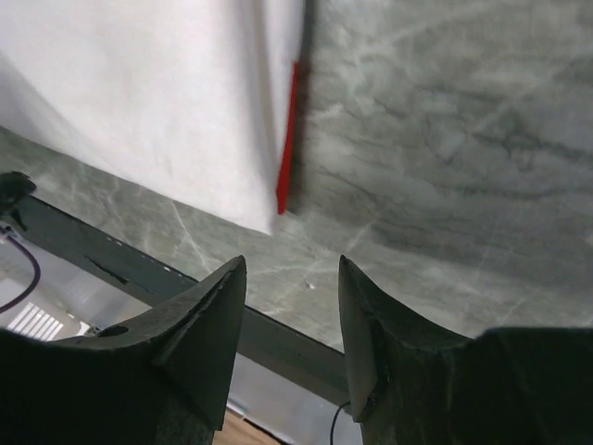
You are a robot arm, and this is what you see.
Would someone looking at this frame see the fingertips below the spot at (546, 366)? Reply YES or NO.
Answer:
NO
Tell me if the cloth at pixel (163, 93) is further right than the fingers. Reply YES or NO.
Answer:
NO
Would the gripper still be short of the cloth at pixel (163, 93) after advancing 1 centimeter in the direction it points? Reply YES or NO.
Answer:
YES
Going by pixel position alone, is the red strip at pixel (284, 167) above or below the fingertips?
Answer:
above
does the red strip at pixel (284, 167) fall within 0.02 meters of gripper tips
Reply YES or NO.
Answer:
NO
